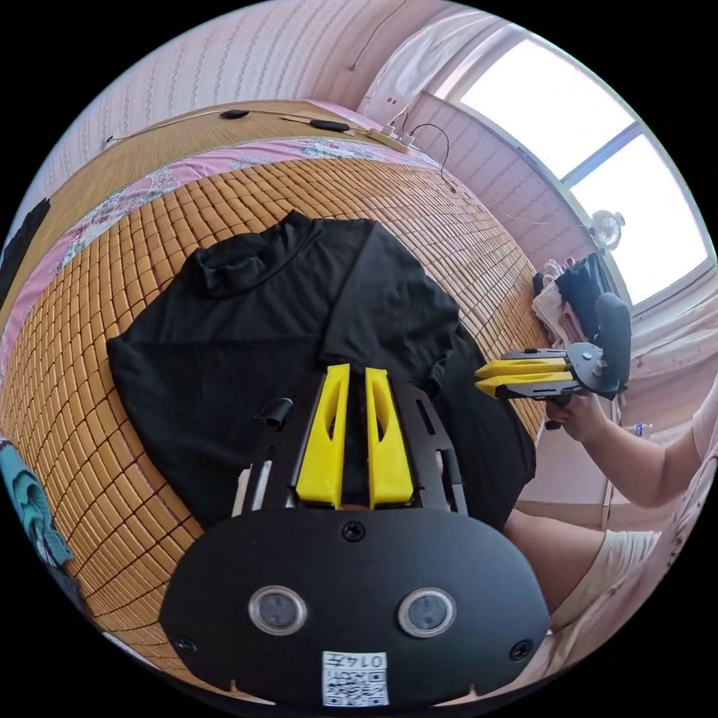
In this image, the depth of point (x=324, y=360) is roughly 24 cm.
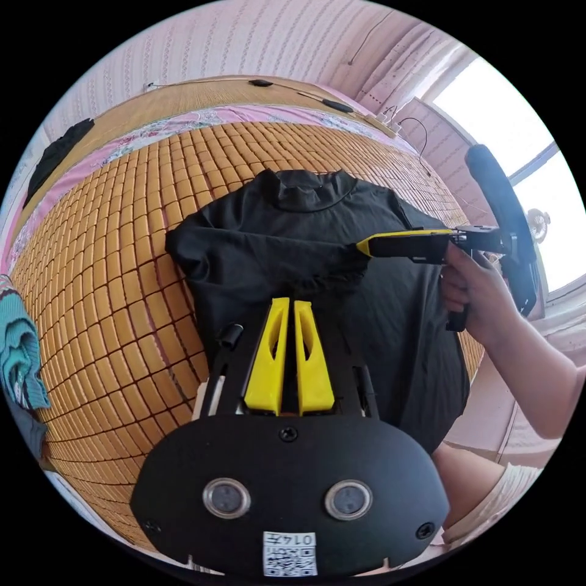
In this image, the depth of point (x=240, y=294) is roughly 18 cm.
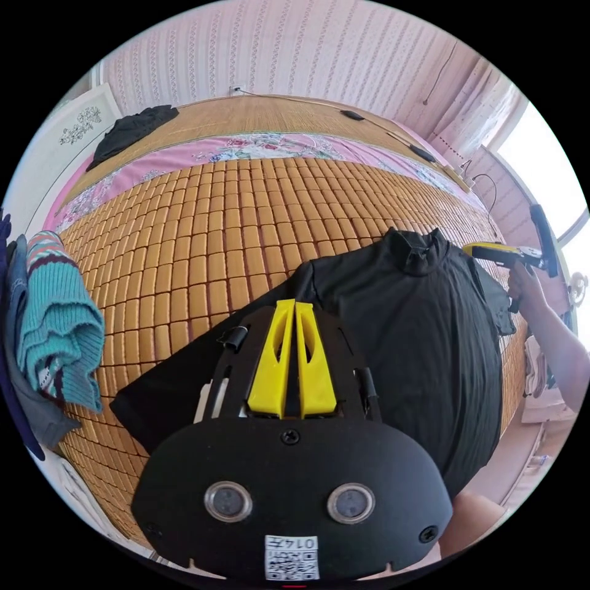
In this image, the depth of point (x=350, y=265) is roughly 25 cm.
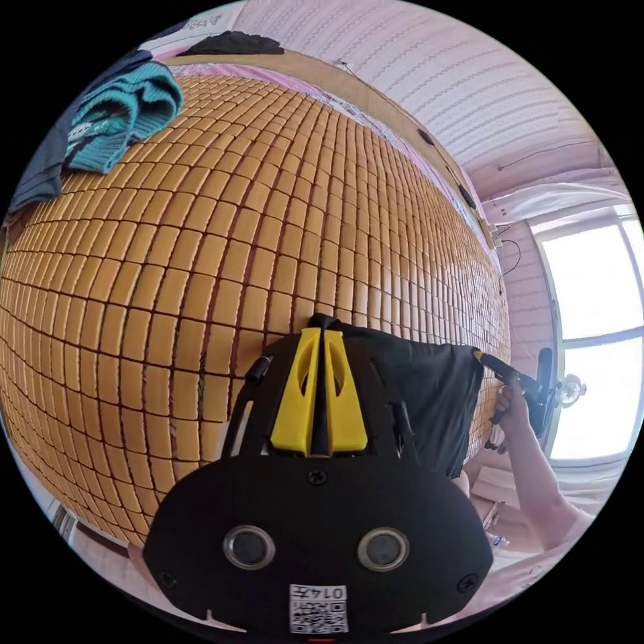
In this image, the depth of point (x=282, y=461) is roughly 5 cm.
